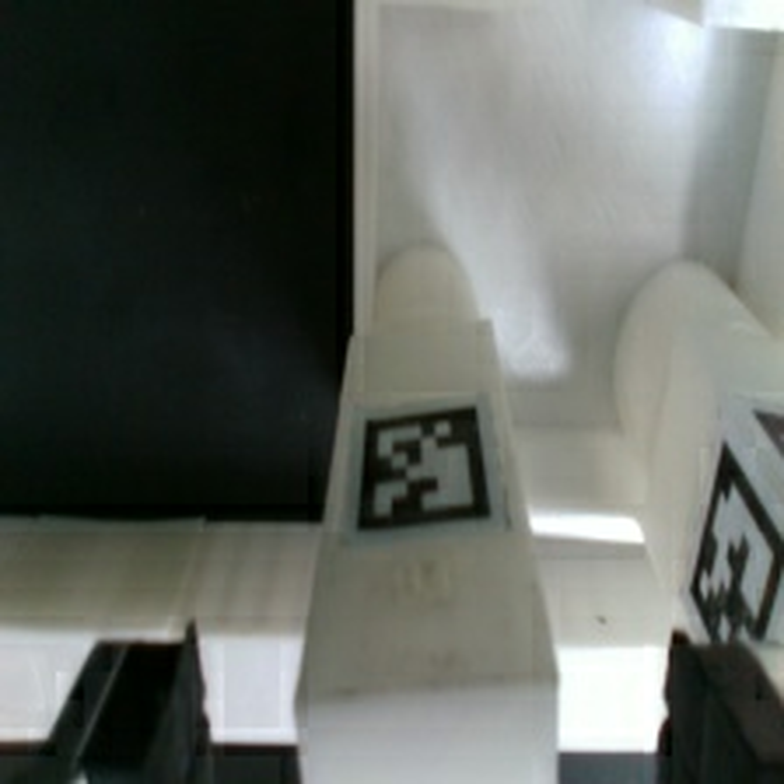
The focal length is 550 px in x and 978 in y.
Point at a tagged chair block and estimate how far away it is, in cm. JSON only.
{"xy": [428, 491], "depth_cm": 8.7}
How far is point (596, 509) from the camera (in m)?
0.14
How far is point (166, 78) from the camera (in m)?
0.14
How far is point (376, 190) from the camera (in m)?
0.14
